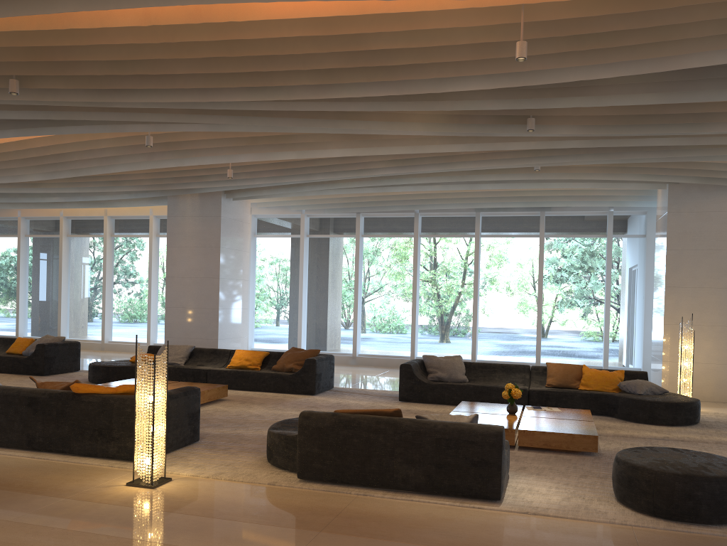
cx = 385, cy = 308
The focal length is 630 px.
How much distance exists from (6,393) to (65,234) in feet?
40.1

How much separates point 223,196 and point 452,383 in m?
6.52

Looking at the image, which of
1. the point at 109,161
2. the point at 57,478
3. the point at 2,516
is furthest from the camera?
the point at 109,161

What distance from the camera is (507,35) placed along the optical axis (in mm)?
5341

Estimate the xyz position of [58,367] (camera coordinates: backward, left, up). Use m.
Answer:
(-11.38, 5.90, -1.06)

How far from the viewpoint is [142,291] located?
16.3 m

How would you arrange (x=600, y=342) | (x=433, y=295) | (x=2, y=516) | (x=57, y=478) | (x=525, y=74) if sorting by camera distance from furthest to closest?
1. (x=433, y=295)
2. (x=600, y=342)
3. (x=525, y=74)
4. (x=57, y=478)
5. (x=2, y=516)

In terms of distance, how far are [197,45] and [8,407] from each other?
3.85 metres

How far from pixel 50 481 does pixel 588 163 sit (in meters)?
7.51

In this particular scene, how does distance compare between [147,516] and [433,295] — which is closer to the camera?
[147,516]

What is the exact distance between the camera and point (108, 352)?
16044 millimetres

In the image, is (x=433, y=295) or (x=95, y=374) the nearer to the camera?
(x=95, y=374)

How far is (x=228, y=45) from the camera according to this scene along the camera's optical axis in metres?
5.86

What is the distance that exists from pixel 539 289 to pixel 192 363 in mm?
7238

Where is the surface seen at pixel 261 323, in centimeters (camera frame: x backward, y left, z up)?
(-1543, 303, -34)

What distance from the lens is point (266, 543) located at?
3902 mm

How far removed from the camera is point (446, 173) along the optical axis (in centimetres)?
1034

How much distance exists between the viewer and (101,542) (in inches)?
152

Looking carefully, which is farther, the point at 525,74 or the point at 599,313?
the point at 599,313

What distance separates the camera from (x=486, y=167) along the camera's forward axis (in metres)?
9.31

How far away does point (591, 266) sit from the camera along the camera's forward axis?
13402 millimetres

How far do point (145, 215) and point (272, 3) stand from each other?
11.8 metres

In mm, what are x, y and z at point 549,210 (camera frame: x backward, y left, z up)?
(-13371, -3495, 2091)
